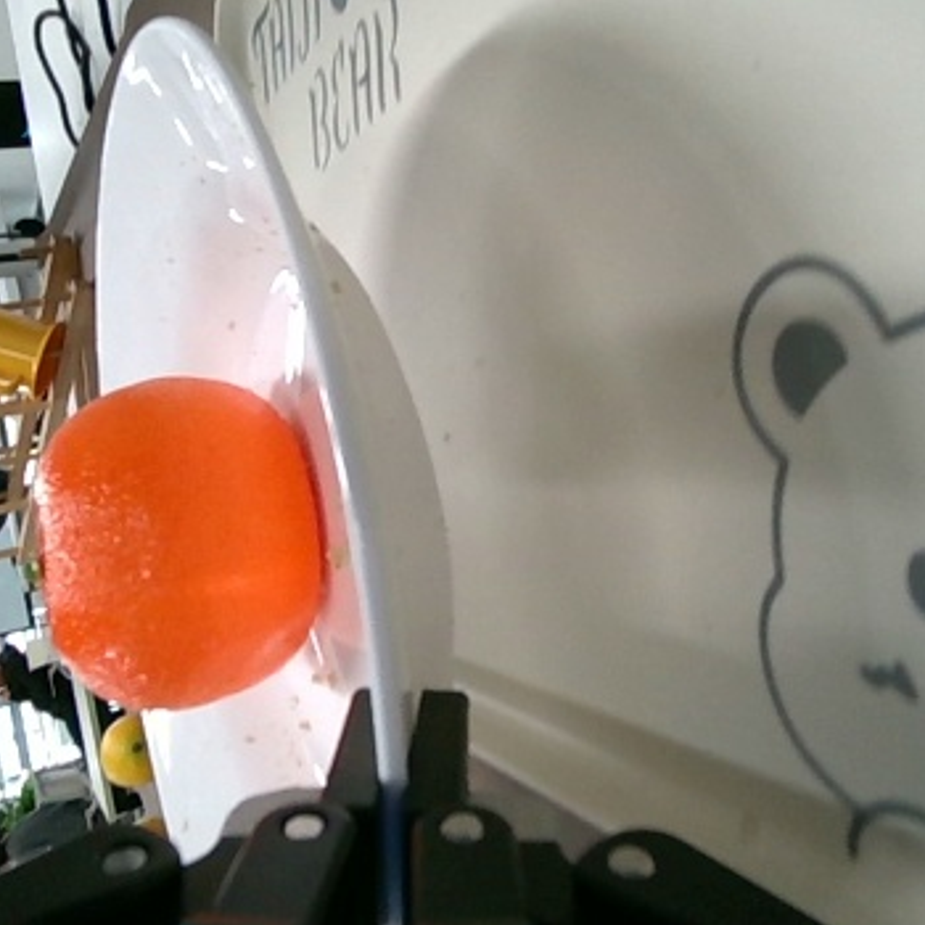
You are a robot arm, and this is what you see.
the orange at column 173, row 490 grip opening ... 58 millimetres.
